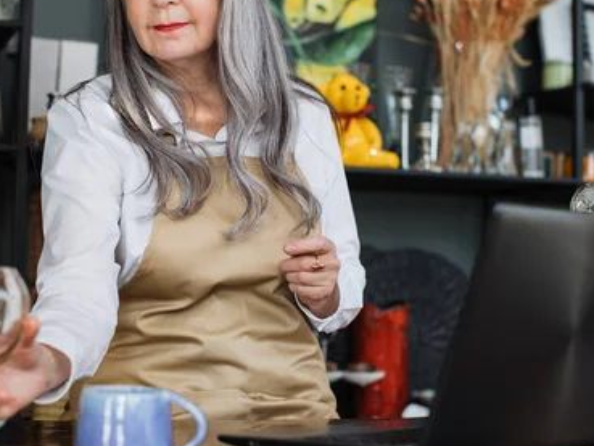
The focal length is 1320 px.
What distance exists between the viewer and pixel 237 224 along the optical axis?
2055 mm

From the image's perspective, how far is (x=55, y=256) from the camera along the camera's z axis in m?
1.78

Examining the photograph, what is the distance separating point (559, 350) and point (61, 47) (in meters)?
2.48

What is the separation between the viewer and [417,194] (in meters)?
4.12

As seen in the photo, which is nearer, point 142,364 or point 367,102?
point 142,364

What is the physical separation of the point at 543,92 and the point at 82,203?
2.47 m

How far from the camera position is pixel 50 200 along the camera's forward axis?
1896 millimetres

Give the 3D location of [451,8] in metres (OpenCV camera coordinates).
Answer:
(0.45, -0.63, 3.88)

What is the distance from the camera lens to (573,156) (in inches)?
156

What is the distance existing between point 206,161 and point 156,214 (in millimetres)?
144

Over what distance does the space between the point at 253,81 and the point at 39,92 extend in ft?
4.53

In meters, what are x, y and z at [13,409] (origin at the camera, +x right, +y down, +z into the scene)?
(-0.26, 0.17, 1.21)

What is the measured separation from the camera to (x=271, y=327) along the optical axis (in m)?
2.06

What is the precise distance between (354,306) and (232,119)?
14.5 inches

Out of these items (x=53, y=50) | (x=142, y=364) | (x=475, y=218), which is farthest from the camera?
(x=475, y=218)

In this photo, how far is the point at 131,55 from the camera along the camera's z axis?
85.5 inches

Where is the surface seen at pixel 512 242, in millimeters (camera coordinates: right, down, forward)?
(177, 16, 1092)

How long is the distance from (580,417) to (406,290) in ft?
8.88

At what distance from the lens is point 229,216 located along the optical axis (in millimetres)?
2085

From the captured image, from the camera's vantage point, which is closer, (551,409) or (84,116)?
(551,409)

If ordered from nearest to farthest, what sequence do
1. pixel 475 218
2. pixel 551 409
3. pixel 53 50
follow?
pixel 551 409
pixel 53 50
pixel 475 218

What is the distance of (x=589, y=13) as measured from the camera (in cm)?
435
